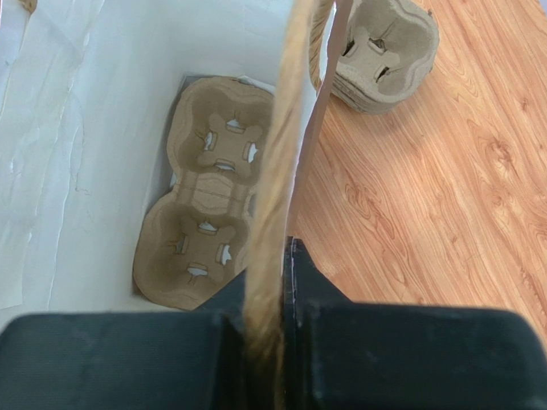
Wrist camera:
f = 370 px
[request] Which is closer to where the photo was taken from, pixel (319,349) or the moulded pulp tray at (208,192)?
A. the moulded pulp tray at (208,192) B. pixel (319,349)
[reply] B.
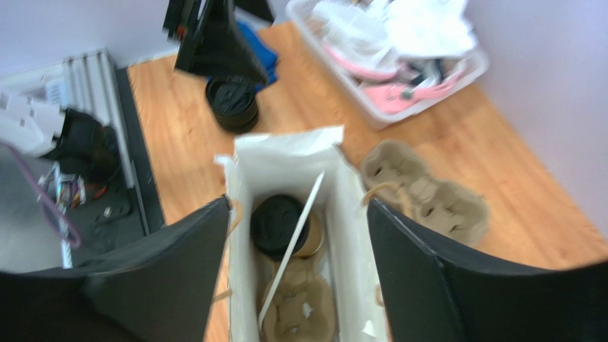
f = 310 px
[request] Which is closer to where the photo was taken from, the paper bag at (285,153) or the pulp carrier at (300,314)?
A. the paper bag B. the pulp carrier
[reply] A.
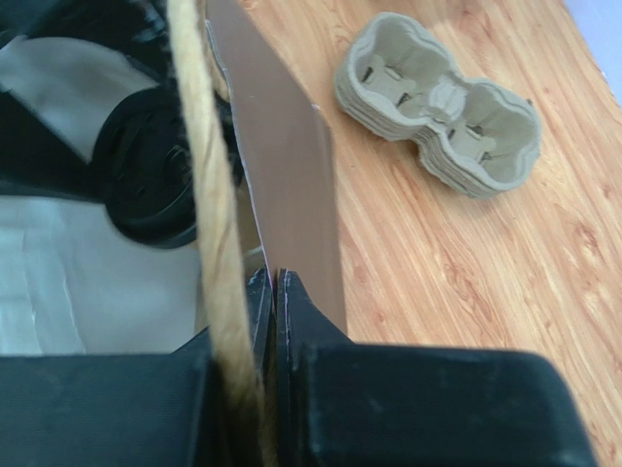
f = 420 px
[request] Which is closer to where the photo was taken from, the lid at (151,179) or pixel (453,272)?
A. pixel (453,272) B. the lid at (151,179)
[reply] B.
